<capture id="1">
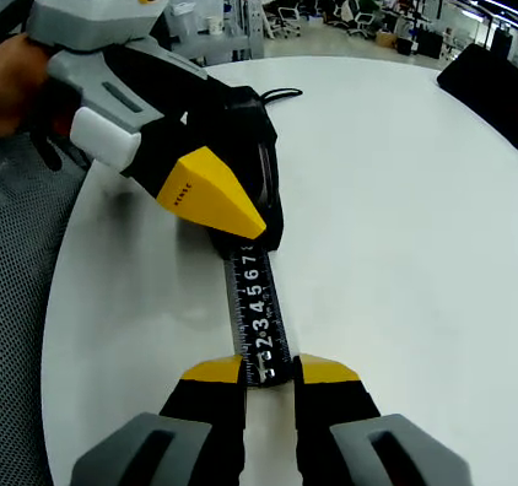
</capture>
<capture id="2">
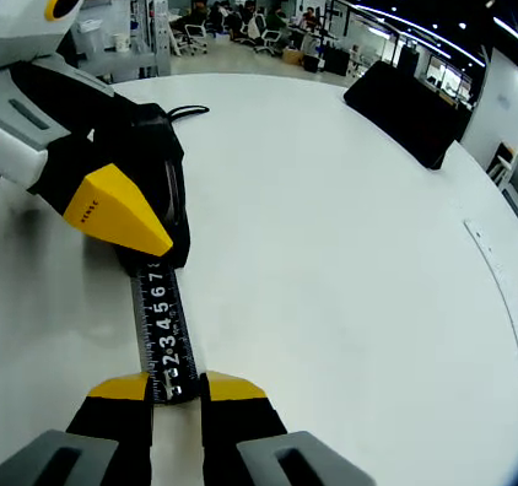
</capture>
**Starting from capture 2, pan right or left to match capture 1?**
left

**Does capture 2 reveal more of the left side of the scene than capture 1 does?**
no

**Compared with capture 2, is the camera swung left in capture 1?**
yes

